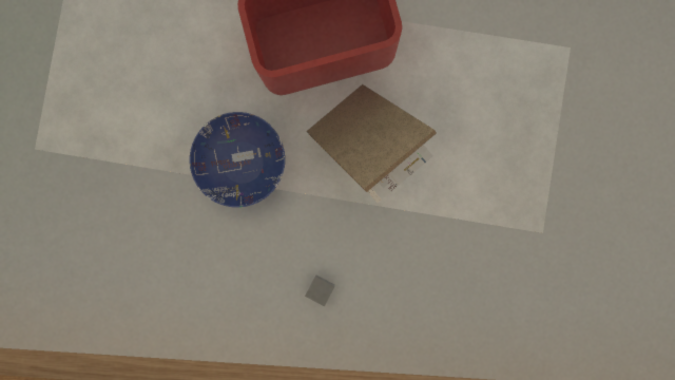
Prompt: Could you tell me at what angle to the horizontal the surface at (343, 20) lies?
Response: 0 deg

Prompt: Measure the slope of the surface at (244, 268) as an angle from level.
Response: 0 deg

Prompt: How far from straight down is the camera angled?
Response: 3 deg

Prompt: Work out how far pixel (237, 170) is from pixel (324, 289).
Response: 19 cm

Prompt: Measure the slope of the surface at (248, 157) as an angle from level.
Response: 0 deg

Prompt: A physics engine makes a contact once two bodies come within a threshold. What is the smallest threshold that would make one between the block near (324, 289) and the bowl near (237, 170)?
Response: 12 cm

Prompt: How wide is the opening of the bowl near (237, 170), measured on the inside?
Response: 12 cm

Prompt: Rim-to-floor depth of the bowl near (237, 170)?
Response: 4 cm

